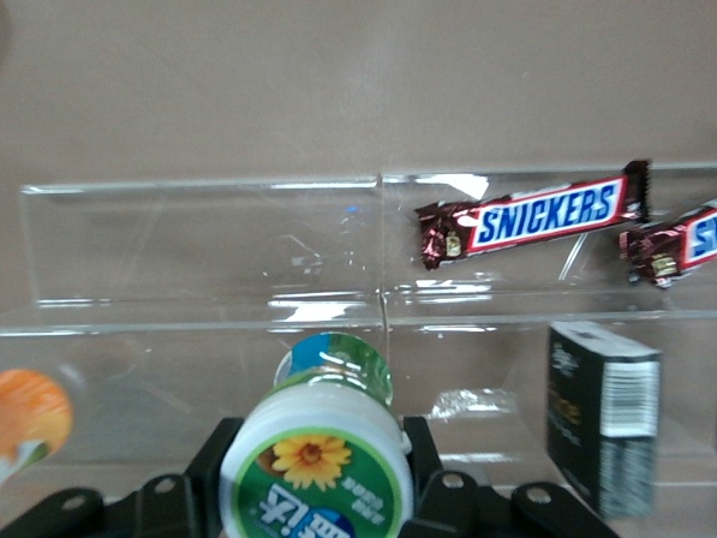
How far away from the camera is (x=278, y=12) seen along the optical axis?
0.311 metres

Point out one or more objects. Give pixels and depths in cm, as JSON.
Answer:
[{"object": "worktop", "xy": [351, 84], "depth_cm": 31.5}]

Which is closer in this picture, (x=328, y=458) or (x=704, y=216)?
(x=328, y=458)

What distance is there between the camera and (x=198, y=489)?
11.0 centimetres

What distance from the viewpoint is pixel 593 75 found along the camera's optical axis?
1.029 ft

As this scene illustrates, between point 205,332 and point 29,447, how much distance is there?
0.132m

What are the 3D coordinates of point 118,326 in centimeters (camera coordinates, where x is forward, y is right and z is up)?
(33.2, -17.4, -4.1)

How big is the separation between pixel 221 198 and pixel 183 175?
0.031m

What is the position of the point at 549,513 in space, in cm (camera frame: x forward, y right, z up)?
(9.2, 3.8, -4.9)

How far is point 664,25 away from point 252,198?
0.988 ft

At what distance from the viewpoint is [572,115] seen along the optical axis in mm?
316

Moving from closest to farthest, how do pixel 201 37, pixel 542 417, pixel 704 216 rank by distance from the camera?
pixel 704 216
pixel 201 37
pixel 542 417

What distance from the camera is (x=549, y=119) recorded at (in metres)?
0.317

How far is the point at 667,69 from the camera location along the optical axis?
12.32 inches

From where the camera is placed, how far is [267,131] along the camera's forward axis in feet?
1.046

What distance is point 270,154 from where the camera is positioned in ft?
1.051

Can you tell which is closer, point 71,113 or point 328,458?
point 328,458

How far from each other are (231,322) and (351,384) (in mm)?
208
